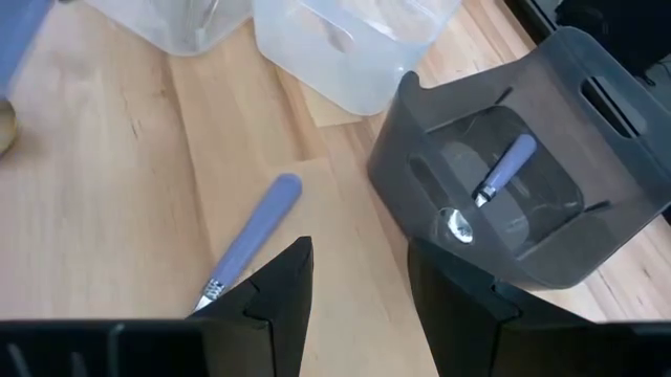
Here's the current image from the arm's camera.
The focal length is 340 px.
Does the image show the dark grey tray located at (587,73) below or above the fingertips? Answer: Above
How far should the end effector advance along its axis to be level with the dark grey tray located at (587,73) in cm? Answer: 18.4 centimetres
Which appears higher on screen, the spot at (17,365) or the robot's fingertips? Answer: The robot's fingertips
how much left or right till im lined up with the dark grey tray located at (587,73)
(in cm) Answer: Right by 18.9 centimetres
